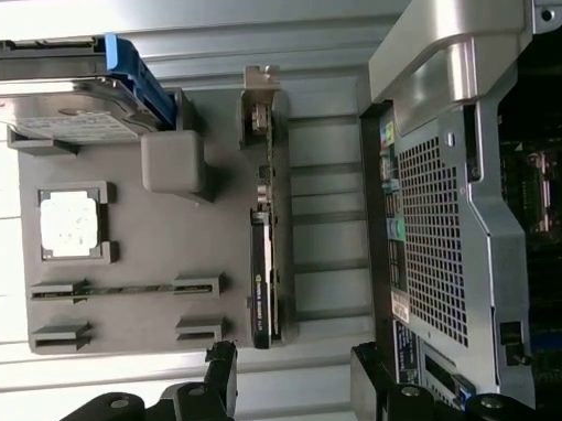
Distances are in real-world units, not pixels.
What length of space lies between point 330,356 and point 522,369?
7.25 inches

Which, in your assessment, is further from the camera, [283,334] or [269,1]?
[269,1]

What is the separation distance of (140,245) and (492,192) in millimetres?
258

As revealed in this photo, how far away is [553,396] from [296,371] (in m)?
0.207

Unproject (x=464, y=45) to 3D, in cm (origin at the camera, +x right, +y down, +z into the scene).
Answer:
(8.3, -7.4, 19.9)

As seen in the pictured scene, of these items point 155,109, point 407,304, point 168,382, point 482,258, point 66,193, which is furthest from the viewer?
point 168,382

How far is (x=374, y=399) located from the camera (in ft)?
0.369

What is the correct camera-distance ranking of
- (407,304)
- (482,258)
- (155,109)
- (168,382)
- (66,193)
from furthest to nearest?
(168,382) → (66,193) → (407,304) → (155,109) → (482,258)

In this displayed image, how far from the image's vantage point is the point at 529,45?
0.201 m

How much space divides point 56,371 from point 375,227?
288 mm

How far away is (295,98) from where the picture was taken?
36.0 centimetres

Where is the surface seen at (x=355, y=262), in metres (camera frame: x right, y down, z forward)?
(0.061, 0.043, 0.359)

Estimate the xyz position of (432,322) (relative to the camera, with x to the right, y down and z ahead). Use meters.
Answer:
(0.092, 0.068, 0.264)

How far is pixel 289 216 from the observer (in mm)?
353

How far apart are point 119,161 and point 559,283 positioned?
1.190ft

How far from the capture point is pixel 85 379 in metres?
0.351

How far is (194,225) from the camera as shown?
1.147 ft

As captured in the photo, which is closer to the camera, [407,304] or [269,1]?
[407,304]

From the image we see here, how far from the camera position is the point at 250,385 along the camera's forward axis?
1.161 ft

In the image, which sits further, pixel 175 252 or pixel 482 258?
pixel 175 252

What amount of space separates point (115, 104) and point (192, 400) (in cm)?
17.8

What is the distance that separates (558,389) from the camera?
34.6 centimetres

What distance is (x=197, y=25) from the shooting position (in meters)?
0.358
